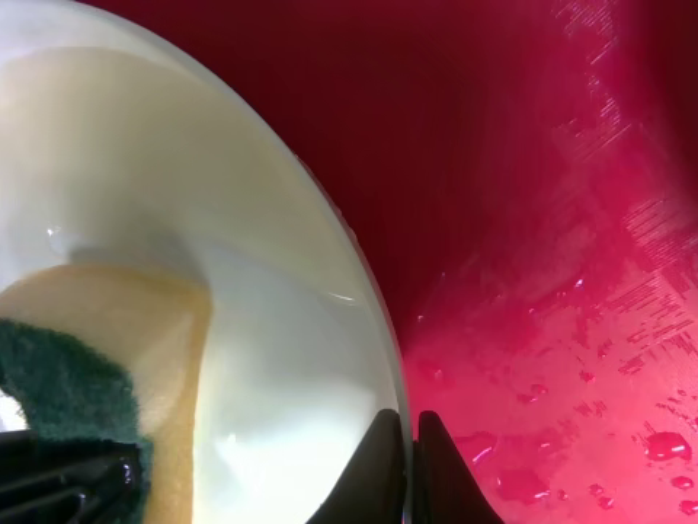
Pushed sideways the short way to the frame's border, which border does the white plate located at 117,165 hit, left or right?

left

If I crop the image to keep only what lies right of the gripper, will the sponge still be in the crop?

no

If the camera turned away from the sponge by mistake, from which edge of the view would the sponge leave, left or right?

left

